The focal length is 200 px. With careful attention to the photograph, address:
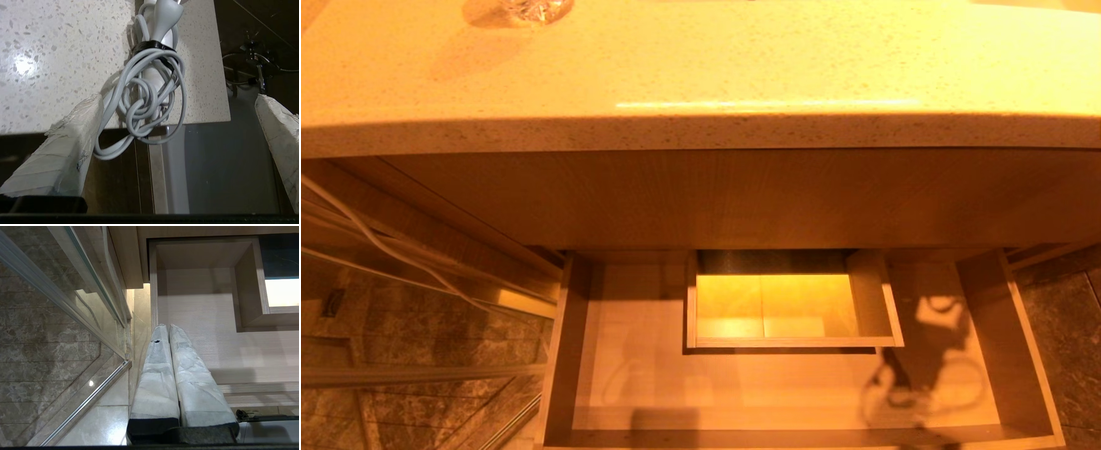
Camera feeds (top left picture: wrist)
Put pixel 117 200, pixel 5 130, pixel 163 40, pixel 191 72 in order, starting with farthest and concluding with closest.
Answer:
pixel 117 200 > pixel 191 72 > pixel 163 40 > pixel 5 130

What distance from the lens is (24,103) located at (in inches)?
6.47

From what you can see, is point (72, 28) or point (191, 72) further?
point (191, 72)

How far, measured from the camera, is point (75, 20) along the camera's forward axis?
0.20m

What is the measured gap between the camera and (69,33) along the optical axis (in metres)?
0.20

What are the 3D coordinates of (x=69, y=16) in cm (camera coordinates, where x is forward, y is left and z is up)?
(19.8, 7.7, 9.2)

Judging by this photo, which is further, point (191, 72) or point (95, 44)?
point (191, 72)

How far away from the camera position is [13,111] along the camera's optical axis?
159 millimetres

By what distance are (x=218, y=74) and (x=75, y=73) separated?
243mm

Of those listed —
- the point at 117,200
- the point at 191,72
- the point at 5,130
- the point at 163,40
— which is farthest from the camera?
the point at 117,200

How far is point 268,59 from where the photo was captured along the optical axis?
651 mm

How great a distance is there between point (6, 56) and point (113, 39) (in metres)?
0.10

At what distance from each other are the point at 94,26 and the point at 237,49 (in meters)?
0.61

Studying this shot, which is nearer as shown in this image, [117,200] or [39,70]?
[39,70]

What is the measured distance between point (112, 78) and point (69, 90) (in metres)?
0.05

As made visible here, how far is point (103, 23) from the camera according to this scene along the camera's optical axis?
0.720ft

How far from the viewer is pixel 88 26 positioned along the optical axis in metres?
0.21

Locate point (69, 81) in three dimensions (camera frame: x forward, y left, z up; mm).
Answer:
(189, 73, 28)

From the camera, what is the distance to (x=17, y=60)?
0.546ft

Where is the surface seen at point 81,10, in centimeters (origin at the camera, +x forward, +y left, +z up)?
(20.6, 6.8, 10.3)

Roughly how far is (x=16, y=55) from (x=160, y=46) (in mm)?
123

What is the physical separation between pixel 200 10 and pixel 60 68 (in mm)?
262

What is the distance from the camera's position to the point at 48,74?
17.9 cm
